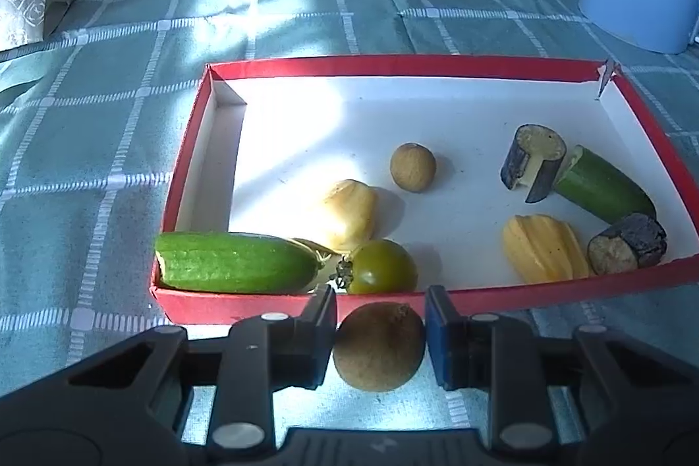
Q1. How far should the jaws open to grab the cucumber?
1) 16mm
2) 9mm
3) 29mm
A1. 3

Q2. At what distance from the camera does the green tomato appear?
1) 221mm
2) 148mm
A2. 1

